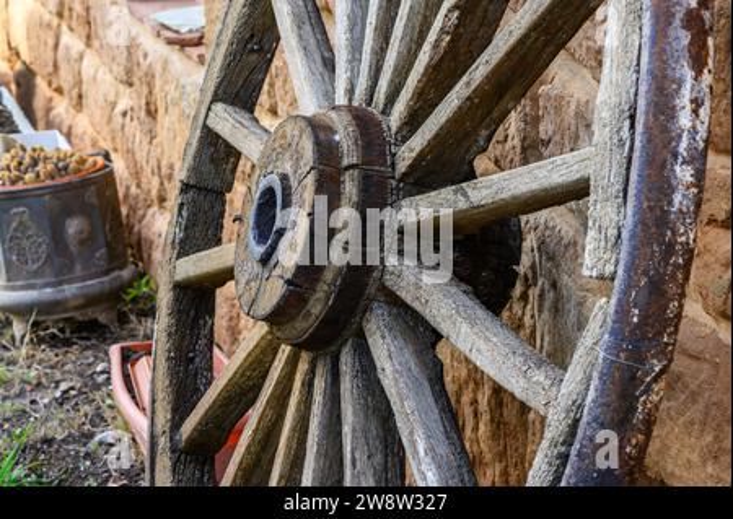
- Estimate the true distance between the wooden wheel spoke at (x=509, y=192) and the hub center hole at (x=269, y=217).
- They're about 1.2 feet apart.
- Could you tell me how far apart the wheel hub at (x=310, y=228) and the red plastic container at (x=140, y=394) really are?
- About 3.3 feet, straight-line.
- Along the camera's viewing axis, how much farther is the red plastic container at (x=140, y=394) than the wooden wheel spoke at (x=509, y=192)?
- Roughly 3.6 feet.
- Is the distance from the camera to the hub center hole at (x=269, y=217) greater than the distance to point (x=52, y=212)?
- Nope
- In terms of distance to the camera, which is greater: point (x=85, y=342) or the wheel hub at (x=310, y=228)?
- I'd go with point (x=85, y=342).
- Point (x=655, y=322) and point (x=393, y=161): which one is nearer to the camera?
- Point (x=655, y=322) is closer to the camera.
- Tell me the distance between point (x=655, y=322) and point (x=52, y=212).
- Roughly 6.6 feet in a straight line.
